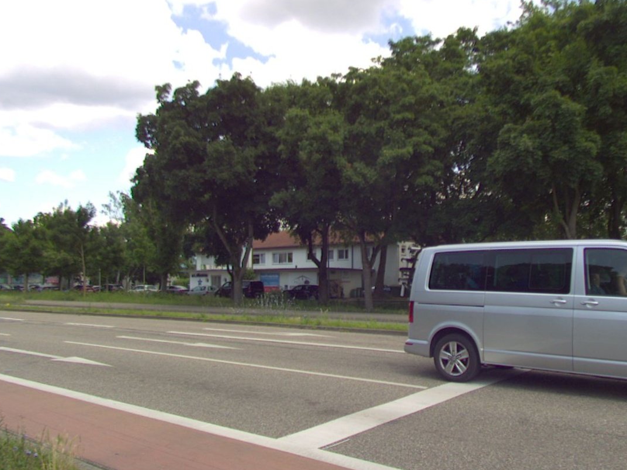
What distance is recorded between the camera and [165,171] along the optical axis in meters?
32.6

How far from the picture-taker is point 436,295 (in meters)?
8.28

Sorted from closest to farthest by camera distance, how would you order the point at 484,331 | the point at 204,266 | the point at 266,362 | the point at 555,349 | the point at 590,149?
the point at 555,349
the point at 484,331
the point at 266,362
the point at 590,149
the point at 204,266

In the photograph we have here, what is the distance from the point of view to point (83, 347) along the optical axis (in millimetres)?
12794

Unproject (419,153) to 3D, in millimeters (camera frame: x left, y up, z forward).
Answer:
(-4674, 3446, 25693)

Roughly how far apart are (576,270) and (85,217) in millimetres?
47428

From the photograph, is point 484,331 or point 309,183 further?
point 309,183

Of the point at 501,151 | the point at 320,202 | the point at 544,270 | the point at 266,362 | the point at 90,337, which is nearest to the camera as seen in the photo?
the point at 544,270

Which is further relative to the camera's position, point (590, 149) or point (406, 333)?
point (590, 149)

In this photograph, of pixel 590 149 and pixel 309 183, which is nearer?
pixel 590 149

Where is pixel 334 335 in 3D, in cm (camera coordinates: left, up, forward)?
(-57, -258, 1525)

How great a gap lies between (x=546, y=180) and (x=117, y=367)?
16.4m

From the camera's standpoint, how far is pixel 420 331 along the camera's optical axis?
27.6 ft

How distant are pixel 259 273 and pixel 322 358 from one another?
55404mm

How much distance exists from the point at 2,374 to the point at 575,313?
8578 mm

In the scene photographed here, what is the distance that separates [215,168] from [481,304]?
24.5 m

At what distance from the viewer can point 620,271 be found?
8.09m

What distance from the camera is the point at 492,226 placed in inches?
1021

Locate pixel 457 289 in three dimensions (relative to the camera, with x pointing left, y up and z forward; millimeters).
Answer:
(-2012, -748, 8071)

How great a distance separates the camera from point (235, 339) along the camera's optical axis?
14178mm

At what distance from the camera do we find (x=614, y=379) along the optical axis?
21.8 ft

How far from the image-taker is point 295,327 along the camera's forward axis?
17268mm

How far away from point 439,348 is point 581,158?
14.4 meters
